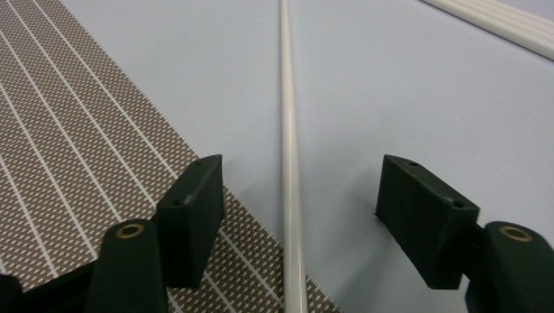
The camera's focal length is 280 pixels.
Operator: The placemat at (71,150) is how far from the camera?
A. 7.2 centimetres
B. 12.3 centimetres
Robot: B. 12.3 centimetres
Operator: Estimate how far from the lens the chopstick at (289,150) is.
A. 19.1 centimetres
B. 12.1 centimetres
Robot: B. 12.1 centimetres
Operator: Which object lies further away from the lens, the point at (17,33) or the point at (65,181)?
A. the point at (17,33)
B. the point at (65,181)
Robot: A. the point at (17,33)
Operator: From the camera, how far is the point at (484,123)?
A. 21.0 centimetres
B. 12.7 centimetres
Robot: B. 12.7 centimetres
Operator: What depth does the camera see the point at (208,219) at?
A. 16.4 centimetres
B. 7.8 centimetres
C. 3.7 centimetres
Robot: B. 7.8 centimetres
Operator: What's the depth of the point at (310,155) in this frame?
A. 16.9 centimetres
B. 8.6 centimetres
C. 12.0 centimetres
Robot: C. 12.0 centimetres
